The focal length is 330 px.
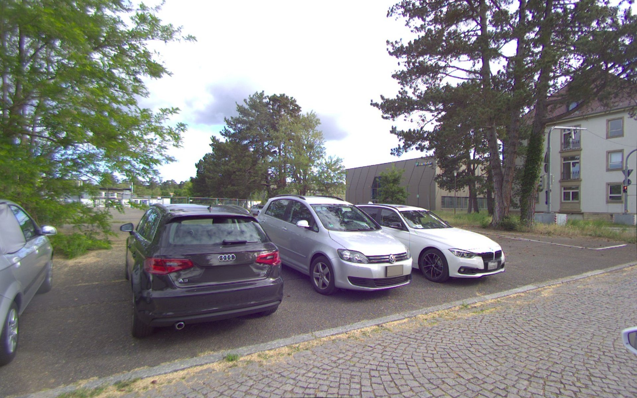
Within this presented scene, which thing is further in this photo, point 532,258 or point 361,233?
point 532,258

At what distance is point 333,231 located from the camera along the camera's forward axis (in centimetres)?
565

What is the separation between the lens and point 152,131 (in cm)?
1032

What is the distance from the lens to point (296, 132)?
1727 inches

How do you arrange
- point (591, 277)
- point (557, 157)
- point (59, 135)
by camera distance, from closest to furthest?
point (591, 277)
point (59, 135)
point (557, 157)

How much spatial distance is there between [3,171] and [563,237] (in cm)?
1812

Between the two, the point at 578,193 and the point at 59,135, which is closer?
the point at 59,135

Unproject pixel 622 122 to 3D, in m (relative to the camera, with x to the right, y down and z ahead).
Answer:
(32.85, -8.25, 35.63)

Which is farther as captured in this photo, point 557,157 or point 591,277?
point 557,157

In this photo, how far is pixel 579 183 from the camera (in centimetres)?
3894

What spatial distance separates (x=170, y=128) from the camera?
10.9 meters

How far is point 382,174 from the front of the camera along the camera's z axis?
164 feet

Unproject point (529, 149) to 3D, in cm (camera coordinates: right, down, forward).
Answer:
(1192, -287, 1865)

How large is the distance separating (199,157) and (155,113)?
69065 millimetres

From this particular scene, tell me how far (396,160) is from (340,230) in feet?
203

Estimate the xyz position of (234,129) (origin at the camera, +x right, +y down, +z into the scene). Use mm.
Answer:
(-13428, -10712, 50636)

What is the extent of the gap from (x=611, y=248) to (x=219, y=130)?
48.4 meters

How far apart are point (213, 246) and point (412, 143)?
18.3 metres

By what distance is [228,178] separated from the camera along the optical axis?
5099 centimetres

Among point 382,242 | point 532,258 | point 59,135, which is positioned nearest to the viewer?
point 382,242

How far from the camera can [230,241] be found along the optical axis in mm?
3623

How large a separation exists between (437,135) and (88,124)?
14223mm

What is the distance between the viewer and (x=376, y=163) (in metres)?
70.5
